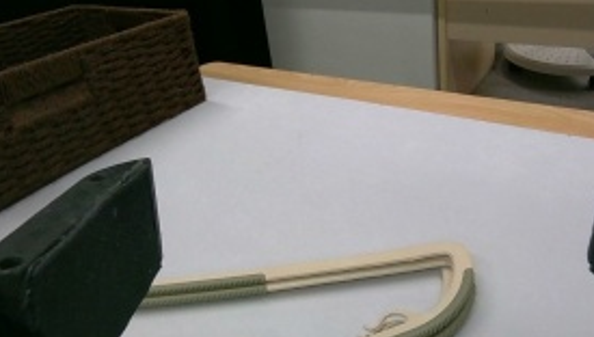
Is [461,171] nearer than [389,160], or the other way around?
[461,171]

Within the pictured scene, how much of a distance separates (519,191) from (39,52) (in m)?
0.673

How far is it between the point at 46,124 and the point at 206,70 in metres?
0.319

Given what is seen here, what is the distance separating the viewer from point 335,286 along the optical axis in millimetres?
315

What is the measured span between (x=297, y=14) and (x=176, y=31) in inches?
54.03

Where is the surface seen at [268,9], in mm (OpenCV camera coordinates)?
(-114, -663, 1943)

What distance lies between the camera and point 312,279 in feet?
1.057

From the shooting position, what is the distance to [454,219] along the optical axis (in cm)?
34.8

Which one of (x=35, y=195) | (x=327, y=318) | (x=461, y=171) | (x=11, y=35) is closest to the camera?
(x=327, y=318)

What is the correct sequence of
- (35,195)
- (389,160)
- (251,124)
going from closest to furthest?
1. (389,160)
2. (35,195)
3. (251,124)

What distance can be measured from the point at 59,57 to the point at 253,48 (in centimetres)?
130.5

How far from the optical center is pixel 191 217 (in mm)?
411

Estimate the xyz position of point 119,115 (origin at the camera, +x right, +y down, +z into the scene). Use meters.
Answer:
(-0.198, -0.060, 0.541)

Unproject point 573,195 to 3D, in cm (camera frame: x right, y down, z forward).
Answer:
(21.1, 2.1, 34.4)

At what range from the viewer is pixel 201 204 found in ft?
1.396

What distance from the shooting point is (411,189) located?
390mm

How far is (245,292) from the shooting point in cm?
32.3

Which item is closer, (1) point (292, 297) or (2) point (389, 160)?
(1) point (292, 297)

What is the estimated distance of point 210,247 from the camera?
0.373 m

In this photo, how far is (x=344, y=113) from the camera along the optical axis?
1.735 ft

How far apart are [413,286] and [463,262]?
36mm

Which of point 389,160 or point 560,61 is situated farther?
point 560,61

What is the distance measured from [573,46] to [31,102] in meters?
1.393
